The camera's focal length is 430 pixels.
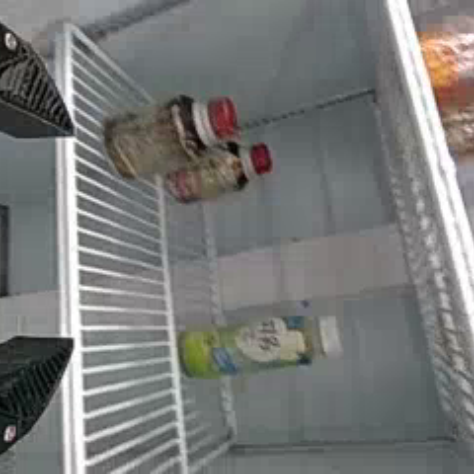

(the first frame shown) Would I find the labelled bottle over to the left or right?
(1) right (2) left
2
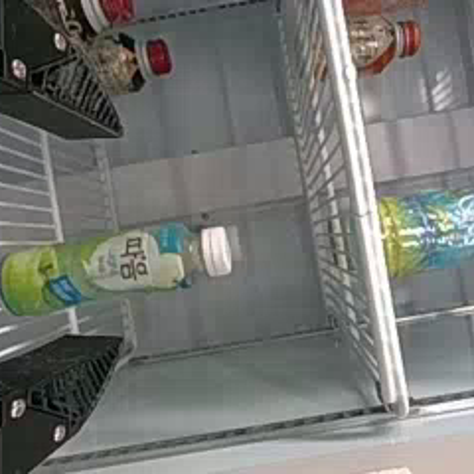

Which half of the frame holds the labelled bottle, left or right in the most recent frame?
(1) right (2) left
2
